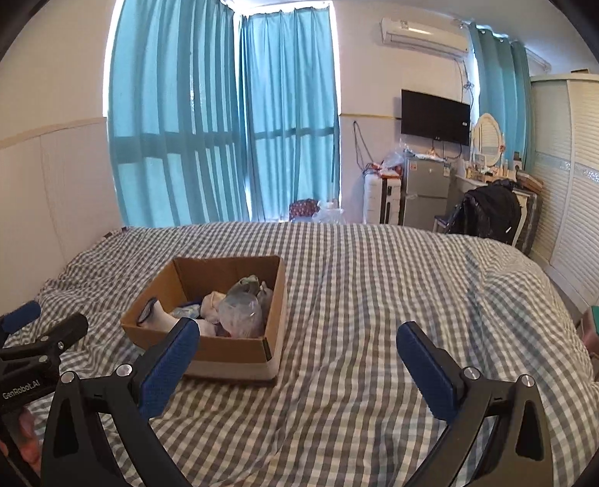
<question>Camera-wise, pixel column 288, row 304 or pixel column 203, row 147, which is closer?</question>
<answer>Pixel column 288, row 304.</answer>
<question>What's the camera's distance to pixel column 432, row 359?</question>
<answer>Around 7.0 centimeters.</answer>
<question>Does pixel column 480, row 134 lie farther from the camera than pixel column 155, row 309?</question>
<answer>yep</answer>
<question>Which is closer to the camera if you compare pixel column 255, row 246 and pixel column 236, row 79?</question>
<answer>pixel column 255, row 246</answer>
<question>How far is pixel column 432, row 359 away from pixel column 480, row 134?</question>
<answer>About 252.2 centimeters apart.</answer>
